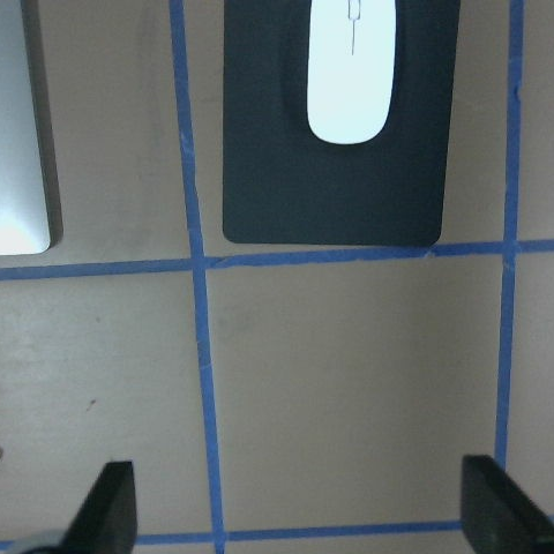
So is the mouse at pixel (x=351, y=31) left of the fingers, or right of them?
right
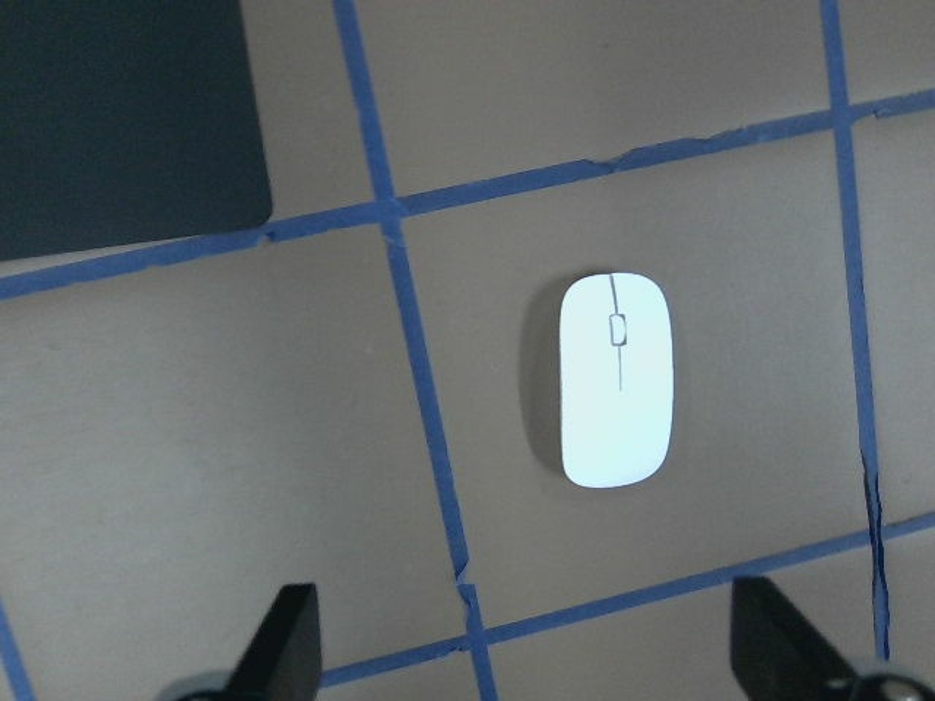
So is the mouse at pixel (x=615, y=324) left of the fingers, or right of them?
right
